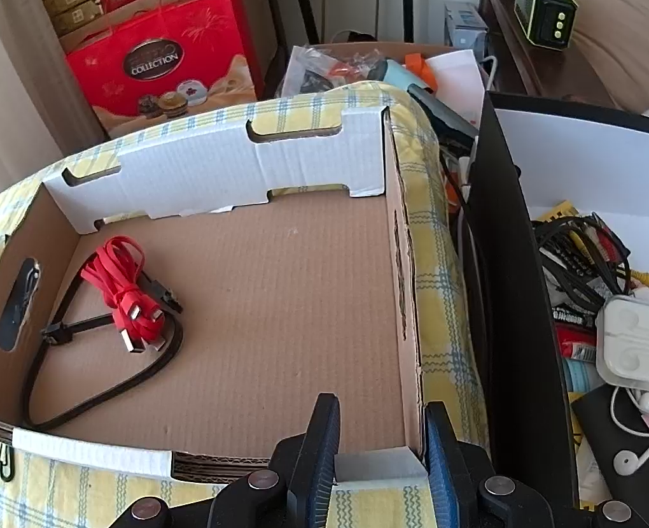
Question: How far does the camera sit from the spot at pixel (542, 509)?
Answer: Estimated at 0.058 m.

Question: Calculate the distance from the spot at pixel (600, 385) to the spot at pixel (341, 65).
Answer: I'd say 0.647 m.

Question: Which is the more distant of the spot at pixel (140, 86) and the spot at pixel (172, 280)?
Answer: The spot at pixel (140, 86) is more distant.

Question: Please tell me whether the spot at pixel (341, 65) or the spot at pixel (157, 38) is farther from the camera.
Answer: My answer is the spot at pixel (341, 65).

